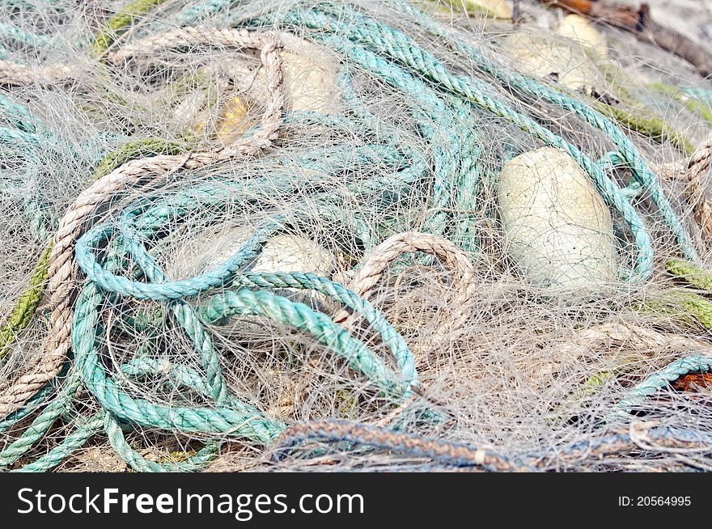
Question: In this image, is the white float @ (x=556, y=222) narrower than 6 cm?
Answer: No.

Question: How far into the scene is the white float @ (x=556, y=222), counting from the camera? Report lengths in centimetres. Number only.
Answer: 93.3

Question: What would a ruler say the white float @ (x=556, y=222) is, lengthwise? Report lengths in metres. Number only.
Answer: 0.135

